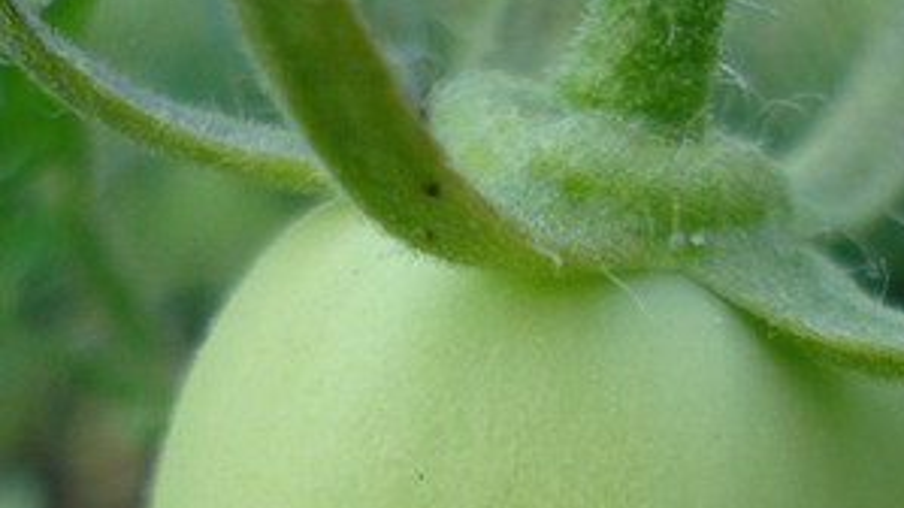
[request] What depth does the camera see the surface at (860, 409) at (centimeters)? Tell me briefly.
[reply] The surface at (860, 409) sits 13.3 cm from the camera.
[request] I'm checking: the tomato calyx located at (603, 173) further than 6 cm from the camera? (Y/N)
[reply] Y
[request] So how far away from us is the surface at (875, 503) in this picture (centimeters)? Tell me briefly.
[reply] In camera coordinates, the surface at (875, 503) has a depth of 13.2 cm.
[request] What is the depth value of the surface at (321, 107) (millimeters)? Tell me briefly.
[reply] Looking through the camera, the surface at (321, 107) is about 117 mm away.
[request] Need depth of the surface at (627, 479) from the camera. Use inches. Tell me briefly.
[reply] The distance from the camera to the surface at (627, 479) is 4.9 in.
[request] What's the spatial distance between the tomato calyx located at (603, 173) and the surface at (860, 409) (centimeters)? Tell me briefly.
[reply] Going straight from the tomato calyx located at (603, 173) to the surface at (860, 409) covers 1.7 cm.
